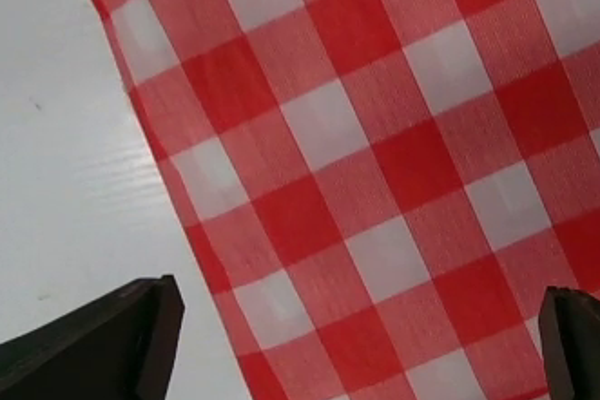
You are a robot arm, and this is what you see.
Which way must you shift to be aligned with the cloth near (466, 46): left or right? For the cloth near (466, 46), it's right.
What advance is still needed to bring the fingertips level with the cloth near (466, 46)? Approximately 6.4 inches.
